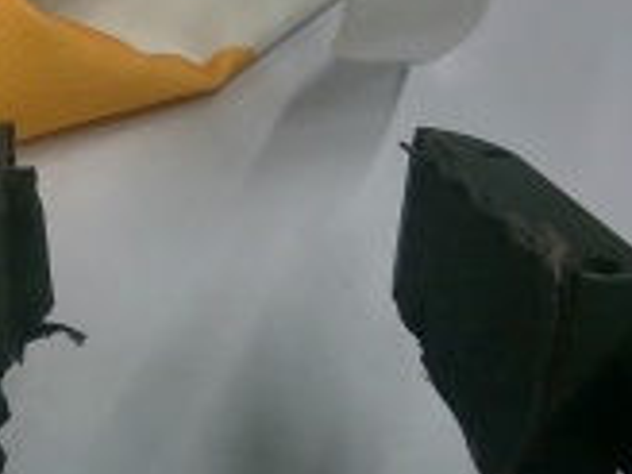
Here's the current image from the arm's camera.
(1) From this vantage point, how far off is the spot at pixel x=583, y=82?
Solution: 0.179 meters
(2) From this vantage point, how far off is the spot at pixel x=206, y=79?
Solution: 0.160 meters
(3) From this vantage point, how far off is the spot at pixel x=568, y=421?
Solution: 0.081 meters
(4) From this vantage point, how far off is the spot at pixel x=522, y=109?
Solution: 0.172 meters
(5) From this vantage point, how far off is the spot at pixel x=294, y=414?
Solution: 0.128 meters
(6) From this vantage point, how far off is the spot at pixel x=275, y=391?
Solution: 0.130 meters
